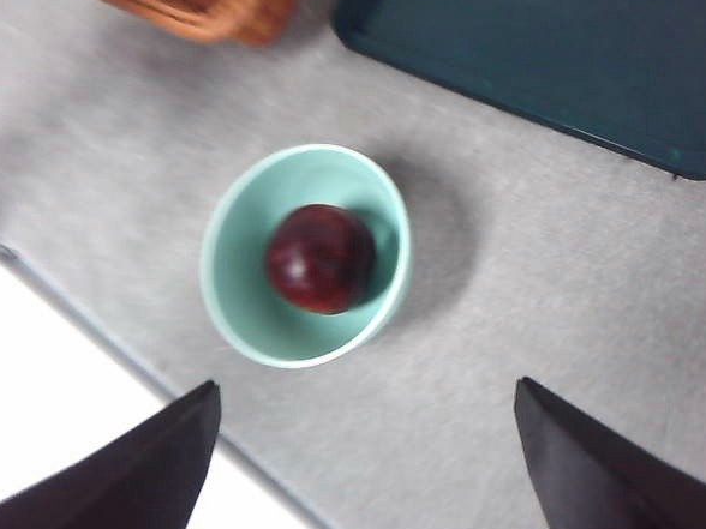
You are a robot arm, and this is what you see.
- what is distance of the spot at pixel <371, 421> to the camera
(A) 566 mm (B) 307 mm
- B
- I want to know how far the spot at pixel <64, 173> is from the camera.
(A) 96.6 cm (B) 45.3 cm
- B
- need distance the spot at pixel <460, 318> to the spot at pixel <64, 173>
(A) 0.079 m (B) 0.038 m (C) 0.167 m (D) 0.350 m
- D
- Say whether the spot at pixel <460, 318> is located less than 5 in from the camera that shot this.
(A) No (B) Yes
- A
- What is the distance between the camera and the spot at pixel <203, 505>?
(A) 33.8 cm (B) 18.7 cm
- A
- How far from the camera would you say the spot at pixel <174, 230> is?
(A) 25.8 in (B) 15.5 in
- B
